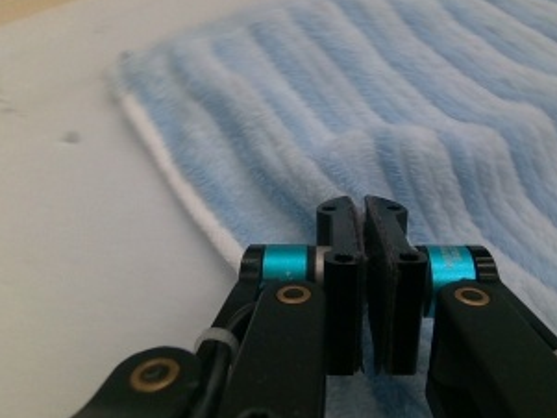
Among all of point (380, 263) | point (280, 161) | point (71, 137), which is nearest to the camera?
point (380, 263)

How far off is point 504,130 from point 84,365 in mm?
147

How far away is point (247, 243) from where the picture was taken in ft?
0.395

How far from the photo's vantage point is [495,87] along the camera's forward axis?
139 millimetres

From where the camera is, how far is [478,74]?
5.66 inches

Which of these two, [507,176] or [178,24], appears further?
[178,24]

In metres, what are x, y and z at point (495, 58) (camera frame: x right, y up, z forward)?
(0.083, 0.058, 0.147)

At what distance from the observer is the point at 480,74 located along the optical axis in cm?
14.4

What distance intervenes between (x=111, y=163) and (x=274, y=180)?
2.36 inches

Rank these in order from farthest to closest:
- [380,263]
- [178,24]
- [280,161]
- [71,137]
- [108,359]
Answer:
[178,24]
[71,137]
[280,161]
[108,359]
[380,263]

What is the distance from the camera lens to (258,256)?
0.083 metres

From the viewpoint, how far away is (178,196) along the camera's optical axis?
137mm

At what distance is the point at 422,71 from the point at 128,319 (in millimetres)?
132

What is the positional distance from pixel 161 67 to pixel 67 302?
0.100 m

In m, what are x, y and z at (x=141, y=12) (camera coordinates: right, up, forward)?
(-0.064, 0.093, 0.196)

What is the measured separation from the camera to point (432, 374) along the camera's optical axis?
0.073m

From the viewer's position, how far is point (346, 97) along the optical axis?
0.487 feet

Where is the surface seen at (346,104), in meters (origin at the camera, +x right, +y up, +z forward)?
(0.025, 0.038, 0.146)

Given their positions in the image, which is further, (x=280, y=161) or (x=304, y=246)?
(x=280, y=161)

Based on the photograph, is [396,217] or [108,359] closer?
[396,217]

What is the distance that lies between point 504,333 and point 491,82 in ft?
0.376

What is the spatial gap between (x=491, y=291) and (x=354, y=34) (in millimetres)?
132

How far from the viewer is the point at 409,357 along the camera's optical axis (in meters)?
0.078
